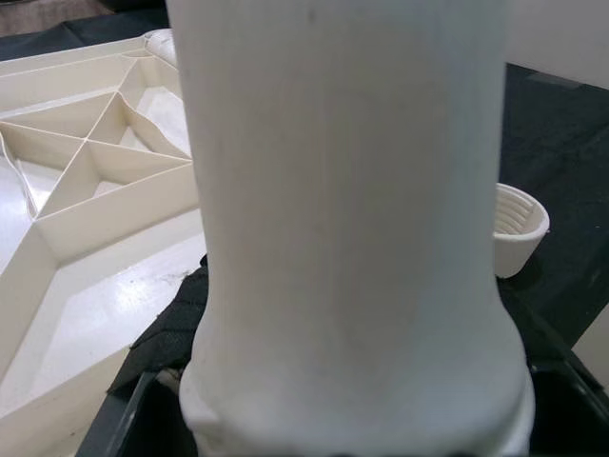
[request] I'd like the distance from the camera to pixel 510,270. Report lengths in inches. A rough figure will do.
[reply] about 9 inches
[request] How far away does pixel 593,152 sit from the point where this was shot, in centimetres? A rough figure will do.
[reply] about 34 centimetres
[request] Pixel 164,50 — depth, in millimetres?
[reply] about 385 millimetres
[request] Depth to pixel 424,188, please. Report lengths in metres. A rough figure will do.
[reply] about 0.05 metres
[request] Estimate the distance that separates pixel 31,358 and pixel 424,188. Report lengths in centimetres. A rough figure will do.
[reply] about 20 centimetres
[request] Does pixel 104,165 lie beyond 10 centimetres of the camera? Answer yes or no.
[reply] yes
